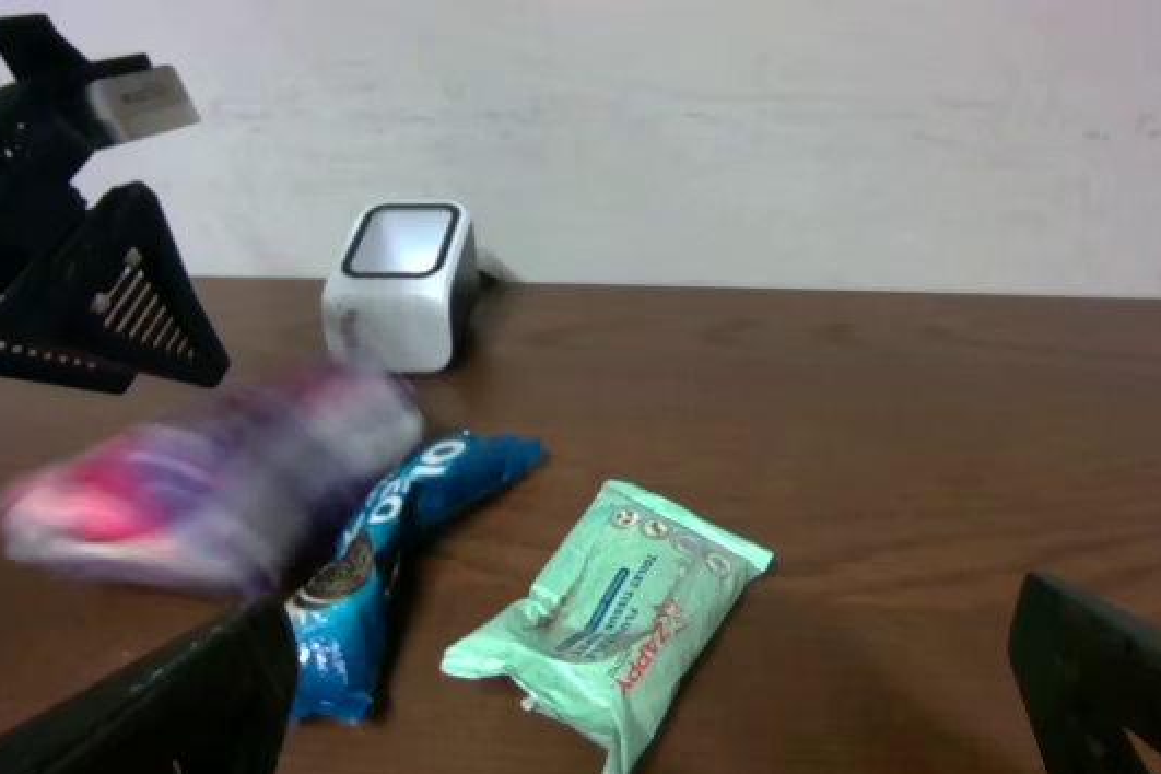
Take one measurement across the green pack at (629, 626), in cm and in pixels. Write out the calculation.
True size: about 7.1 cm
Opposite edges: (543, 569), (688, 666)
Size in the image = sqrt((688 - 543)^2 + (666 - 569)^2) = 174 px
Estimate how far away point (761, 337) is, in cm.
53.0
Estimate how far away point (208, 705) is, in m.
0.076
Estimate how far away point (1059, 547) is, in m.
0.339
